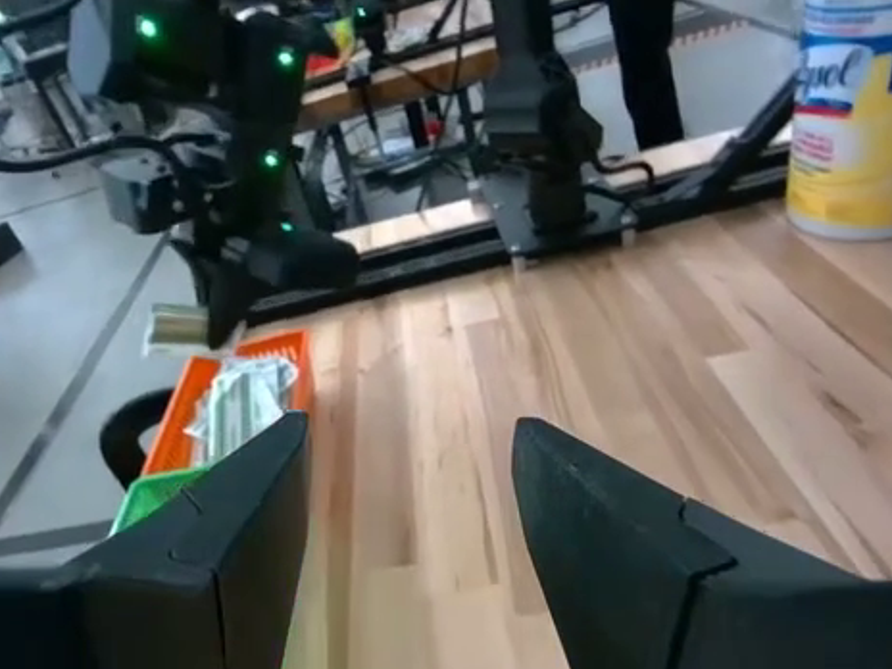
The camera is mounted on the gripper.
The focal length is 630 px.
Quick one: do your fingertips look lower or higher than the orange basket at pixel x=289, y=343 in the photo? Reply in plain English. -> In the photo, the fingertips appear lower than the orange basket at pixel x=289, y=343.
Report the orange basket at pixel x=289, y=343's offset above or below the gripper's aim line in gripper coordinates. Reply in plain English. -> Move the gripper 12.4 cm down.
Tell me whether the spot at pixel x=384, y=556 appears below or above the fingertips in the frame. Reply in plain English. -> The spot at pixel x=384, y=556 appears below the fingertips in the frame.
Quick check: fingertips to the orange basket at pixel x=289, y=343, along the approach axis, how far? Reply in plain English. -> Looks like 40.4 cm.
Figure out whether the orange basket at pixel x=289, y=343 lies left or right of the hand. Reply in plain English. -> Looks like left.
